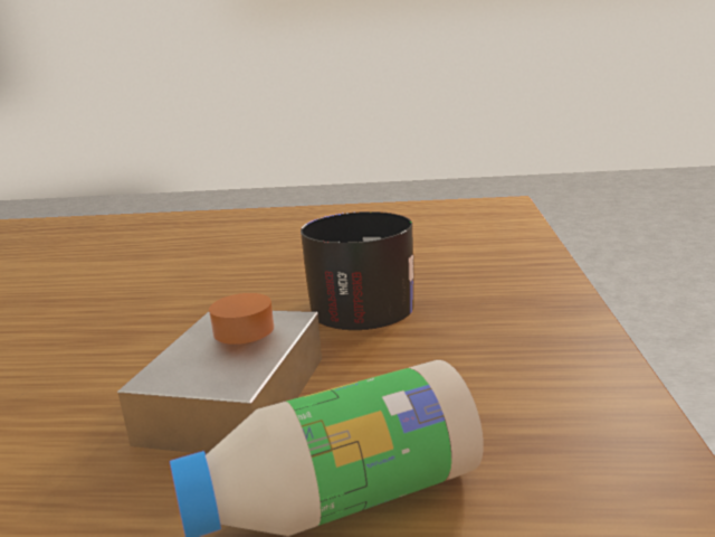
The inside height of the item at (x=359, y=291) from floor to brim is 6.2cm.
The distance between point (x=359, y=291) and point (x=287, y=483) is 20.0cm.
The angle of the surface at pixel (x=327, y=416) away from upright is 70°.
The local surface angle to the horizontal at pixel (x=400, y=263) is 89°.
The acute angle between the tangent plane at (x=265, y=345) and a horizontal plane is 0°.
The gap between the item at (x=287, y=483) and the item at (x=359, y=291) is 12.5cm.
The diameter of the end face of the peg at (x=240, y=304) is 3.6cm.
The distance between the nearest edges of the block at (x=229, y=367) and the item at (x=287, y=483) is 1.9cm.
